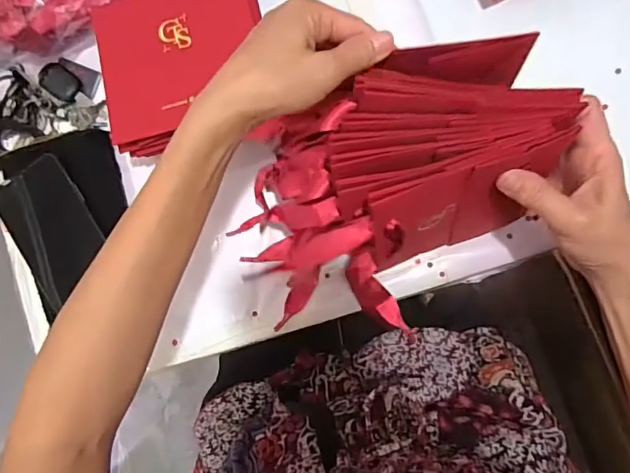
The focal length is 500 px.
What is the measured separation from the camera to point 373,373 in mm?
550

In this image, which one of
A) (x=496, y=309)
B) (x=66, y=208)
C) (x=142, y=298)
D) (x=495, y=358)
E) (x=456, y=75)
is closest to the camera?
(x=142, y=298)

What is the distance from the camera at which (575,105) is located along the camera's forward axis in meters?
0.33

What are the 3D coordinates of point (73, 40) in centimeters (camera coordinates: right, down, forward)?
(-24.6, -20.0, 49.3)

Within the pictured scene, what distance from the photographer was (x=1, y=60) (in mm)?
486

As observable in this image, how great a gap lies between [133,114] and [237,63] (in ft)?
0.56

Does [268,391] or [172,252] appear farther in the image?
[268,391]

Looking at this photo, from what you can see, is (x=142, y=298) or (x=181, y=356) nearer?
(x=142, y=298)

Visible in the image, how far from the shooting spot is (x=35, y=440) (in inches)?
10.29

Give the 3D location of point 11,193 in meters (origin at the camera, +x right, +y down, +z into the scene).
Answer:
(-0.287, -0.041, 0.449)

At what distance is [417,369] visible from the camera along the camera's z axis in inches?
21.53

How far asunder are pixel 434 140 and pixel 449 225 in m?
0.10

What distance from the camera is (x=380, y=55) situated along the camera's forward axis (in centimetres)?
33.2

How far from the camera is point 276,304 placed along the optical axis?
465mm

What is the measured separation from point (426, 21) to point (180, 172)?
311mm

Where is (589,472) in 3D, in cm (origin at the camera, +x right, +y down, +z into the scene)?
(44.2, 38.3, 85.9)

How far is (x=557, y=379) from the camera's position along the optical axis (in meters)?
0.88

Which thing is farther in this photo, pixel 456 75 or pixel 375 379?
pixel 375 379

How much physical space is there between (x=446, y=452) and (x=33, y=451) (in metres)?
0.32

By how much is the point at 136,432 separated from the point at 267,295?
1008 mm

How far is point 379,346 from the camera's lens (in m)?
0.56

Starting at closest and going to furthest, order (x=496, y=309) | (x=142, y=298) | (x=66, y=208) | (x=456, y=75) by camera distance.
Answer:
(x=142, y=298) → (x=456, y=75) → (x=66, y=208) → (x=496, y=309)

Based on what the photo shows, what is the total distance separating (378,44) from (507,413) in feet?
1.22
